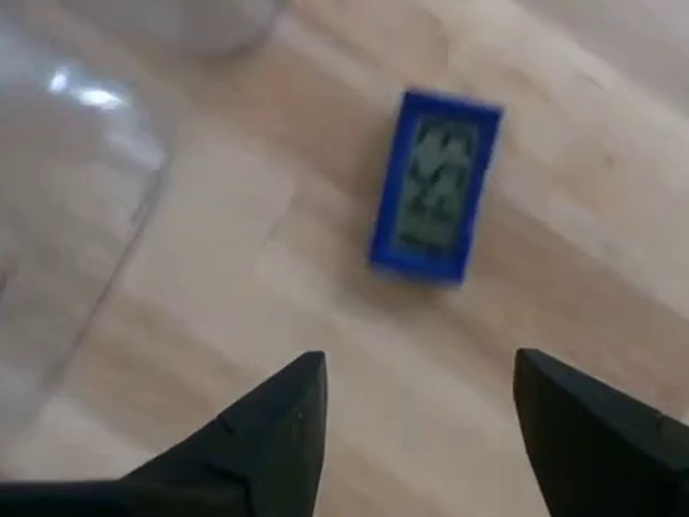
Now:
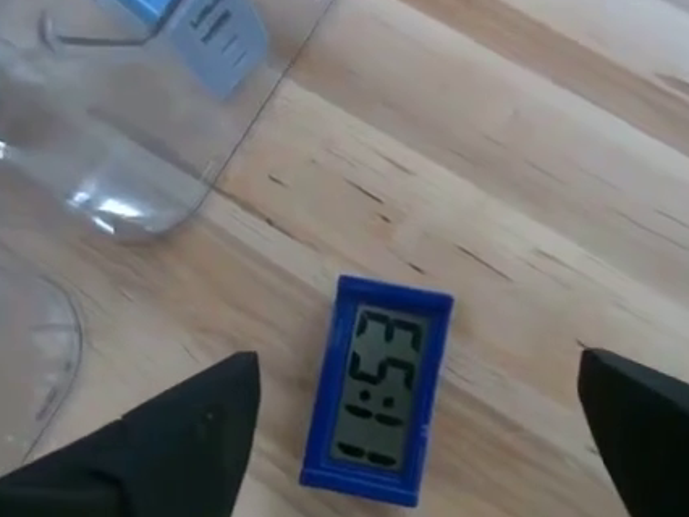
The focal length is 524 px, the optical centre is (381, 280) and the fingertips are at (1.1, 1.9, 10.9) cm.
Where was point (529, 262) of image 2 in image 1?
[570, 84]
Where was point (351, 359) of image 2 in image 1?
[412, 164]
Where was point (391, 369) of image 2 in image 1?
[445, 173]
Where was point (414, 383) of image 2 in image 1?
[464, 185]
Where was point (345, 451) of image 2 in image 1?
[405, 241]
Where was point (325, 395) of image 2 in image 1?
[390, 194]
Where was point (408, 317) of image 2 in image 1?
[461, 128]
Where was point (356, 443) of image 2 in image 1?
[414, 234]
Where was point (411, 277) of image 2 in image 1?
[463, 94]
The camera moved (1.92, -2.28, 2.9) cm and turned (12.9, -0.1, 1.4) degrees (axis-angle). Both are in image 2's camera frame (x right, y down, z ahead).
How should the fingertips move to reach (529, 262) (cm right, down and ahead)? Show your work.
In image 1: (570, 84)
Lens distortion: small
Corrected for the turn = (570, 84) rotated by (-12.9, 0.1, -1.4) degrees = (557, 206)
Parallax in y = 206 - 262 = -56 px
Pixels from centre = 206 - 280 = -74 px
Depth = (focal length * move down - pixels from centre * move ahead) / parallax = (524 * (-2.28) - (-74) * 2.9) / (-56) = (-1194.72 - (-214.6)) / (-56) = -980.12 / (-56) = 17.5 cm
Right of the camera = (x - centre x) * depth / focal length = (529 - 381) * 17.5 / 524 = 4.9 cm
Down from the camera = (y - centre y) * depth / focal length = (262 - 280) * 17.5 / 524 = -0.6 cm
From the fingertips = (right, down, depth) - fingertips = (4.9, -0.6, 17.5) - (1.1, 1.9, 10.9) = (3.8, -2.5, 6.6) cm
Between the fingers? no
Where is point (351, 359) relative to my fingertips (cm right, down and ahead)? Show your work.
In image 1: (412, 164)
Lens distortion: small
Corrected for the turn = (412, 164) rotated by (-12.9, 0.1, -1.4) degrees = (411, 283)
Parallax in y = 283 - 359 = -76 px
Pixels from centre = 283 - 280 = 3 px
Depth = (focal length * move down - pixels from centre * move ahead) / parallax = (524 * (-2.28) - 3 * 2.9) / (-76) = (-1194.72 - 8.7) / (-76) = -1203.42 / (-76) = 15.8 cm
Right of the camera = (x - centre x) * depth / focal length = (351 - 381) * 15.8 / 524 = -0.9 cm
Down from the camera = (y - centre y) * depth / focal length = (359 - 280) * 15.8 / 524 = 2.4 cm
From the fingertips = (right, down, depth) - fingertips = (-0.9, 2.4, 15.8) - (1.1, 1.9, 10.9) = (-2.0, 0.5, 4.9) cm
Between the fingers? no
